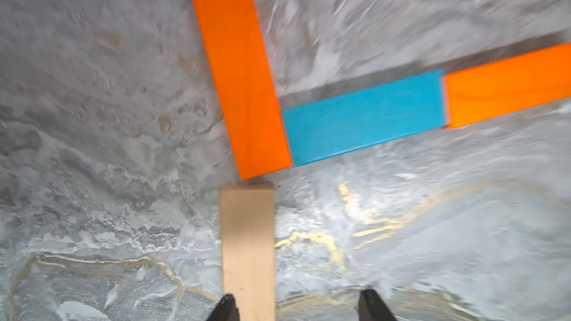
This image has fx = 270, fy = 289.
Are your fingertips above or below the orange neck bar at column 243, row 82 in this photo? The fingertips appear below the orange neck bar at column 243, row 82 in the photo.
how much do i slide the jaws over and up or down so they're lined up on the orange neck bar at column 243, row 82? 2.7 cm left and 5.8 cm up, roughly.
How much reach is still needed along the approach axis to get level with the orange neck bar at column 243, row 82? Roughly 6.8 cm.
